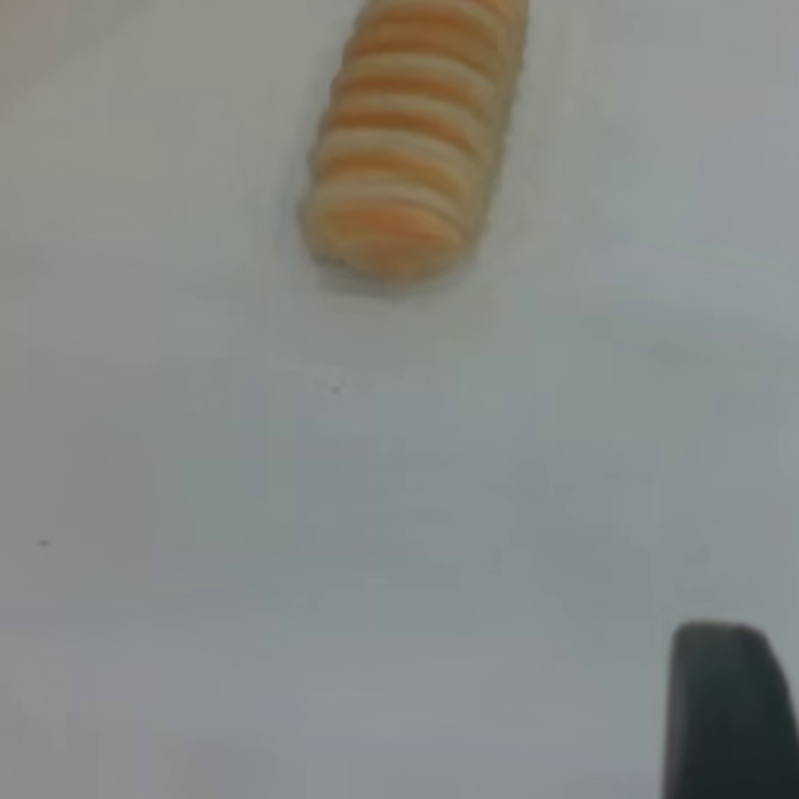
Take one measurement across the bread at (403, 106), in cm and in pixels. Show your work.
True size ≈ 6.2 cm
Edge pixels: (333, 89), (503, 131)
Size in pixels = √((503 − 333)² + (131 − 89)²) = 175 px
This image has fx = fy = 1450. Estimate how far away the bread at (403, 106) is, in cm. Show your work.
Depth = focal length × true size ÷ size in pixels = 1450 × 6.2 ÷ 175 = 51.4 cm
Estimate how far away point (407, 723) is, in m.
0.424
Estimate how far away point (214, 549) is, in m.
0.452
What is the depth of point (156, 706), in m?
0.425
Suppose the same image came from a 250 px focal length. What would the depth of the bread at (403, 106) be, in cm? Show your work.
Depth = focal length × true size ÷ size in pixels = 250 × 6.2 ÷ 175 = 8.9 cm
